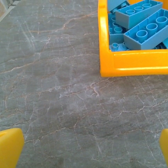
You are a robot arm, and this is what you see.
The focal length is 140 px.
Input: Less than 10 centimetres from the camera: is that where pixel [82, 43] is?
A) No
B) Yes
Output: A
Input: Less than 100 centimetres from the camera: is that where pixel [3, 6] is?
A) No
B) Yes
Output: B
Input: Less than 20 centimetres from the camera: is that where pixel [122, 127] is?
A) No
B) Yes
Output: B
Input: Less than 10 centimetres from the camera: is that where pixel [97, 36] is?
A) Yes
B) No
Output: B
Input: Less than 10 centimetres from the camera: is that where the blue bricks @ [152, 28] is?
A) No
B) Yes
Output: A
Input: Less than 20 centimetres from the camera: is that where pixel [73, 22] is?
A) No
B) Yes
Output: A
